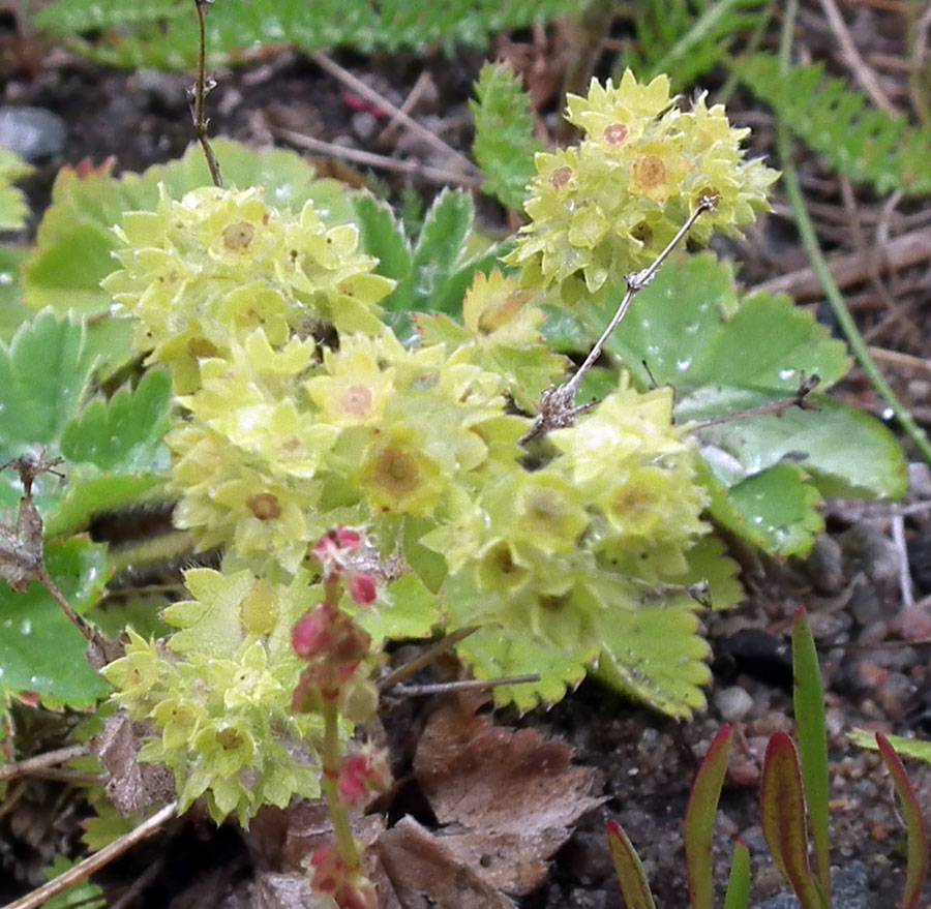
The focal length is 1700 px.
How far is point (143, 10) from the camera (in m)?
0.138
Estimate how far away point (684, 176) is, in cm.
8.5
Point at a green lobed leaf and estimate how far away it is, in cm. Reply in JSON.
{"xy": [740, 381], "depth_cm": 11.5}
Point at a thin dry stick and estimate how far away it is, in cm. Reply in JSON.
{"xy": [567, 391], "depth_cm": 8.5}
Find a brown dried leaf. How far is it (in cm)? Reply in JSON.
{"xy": [501, 794], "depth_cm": 9.6}
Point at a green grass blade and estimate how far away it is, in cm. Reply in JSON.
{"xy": [811, 743], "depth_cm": 8.6}
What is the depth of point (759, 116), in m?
0.142
